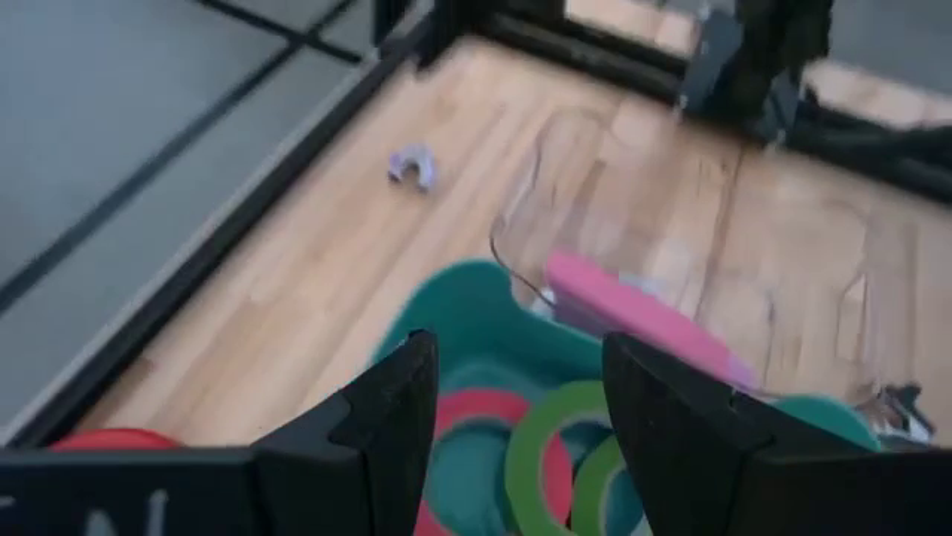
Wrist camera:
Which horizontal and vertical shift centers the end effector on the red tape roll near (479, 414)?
left by 1.1 cm and down by 15.4 cm

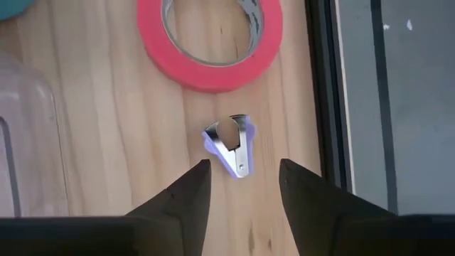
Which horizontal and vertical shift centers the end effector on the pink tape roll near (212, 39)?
left by 2.3 cm and up by 5.9 cm

